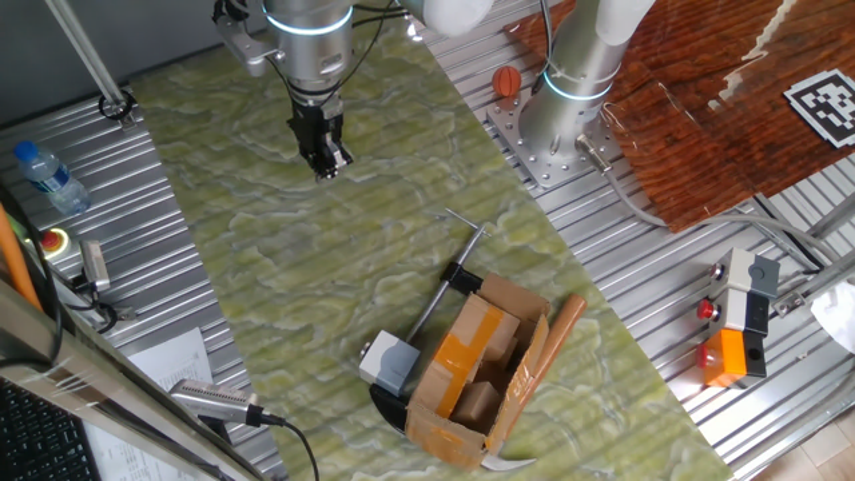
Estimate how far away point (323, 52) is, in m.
0.72
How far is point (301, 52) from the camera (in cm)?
71.1
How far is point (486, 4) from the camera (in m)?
0.67
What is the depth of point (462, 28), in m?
0.67
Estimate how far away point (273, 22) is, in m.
0.71
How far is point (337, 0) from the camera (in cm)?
67.1
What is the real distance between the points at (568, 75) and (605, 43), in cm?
9.3
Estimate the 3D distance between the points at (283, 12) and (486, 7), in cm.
22.1
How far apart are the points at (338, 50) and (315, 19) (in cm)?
5.9
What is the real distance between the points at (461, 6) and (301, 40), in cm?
19.2
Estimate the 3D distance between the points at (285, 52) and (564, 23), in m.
0.50
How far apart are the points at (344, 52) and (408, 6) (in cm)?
11.0
